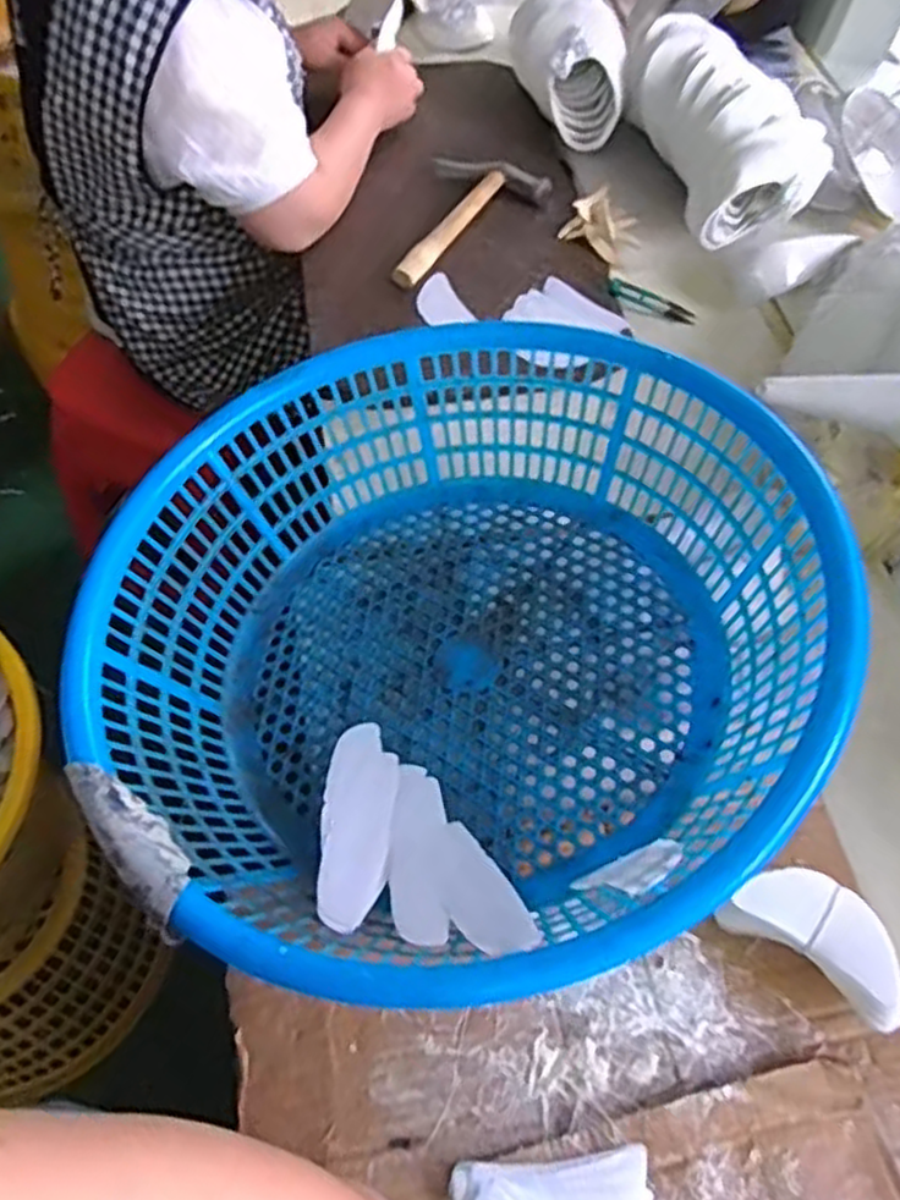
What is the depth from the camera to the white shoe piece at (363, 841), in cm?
59.7
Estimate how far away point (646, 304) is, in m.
0.96
